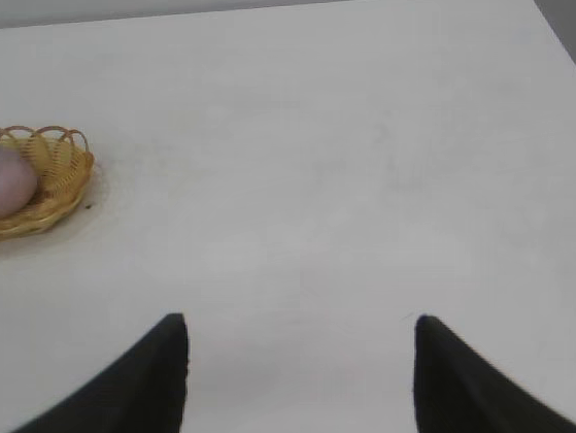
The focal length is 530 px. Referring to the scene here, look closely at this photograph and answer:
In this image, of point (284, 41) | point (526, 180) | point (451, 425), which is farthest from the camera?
point (284, 41)

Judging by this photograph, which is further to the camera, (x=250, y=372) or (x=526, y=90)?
(x=526, y=90)

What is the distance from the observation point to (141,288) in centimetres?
40.5

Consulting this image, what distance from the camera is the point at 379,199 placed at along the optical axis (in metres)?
0.445

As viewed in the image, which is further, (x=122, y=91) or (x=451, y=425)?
(x=122, y=91)

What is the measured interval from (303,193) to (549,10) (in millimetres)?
500

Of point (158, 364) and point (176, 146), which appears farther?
point (176, 146)

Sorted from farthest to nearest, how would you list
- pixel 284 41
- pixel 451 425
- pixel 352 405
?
pixel 284 41 → pixel 352 405 → pixel 451 425

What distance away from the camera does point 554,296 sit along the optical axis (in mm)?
369

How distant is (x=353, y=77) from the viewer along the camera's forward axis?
56.5 cm

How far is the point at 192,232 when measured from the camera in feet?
1.436

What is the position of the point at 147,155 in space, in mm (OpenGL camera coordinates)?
(-134, 59, -510)

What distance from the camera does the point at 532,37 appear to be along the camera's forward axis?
0.589 m

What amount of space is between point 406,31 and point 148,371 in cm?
60.0

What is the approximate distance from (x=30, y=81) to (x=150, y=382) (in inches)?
23.94

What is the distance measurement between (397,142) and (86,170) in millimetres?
280

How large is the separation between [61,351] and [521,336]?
12.36 inches

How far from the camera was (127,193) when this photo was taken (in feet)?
1.565

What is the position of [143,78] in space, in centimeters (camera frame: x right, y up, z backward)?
(-16.0, 15.4, -59.6)

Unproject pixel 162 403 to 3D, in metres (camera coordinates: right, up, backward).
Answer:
(-0.024, -0.036, -0.102)

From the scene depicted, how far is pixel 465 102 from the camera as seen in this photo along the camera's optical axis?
0.522 m

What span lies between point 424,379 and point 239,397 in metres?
0.249

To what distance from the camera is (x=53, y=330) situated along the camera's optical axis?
1.271 ft
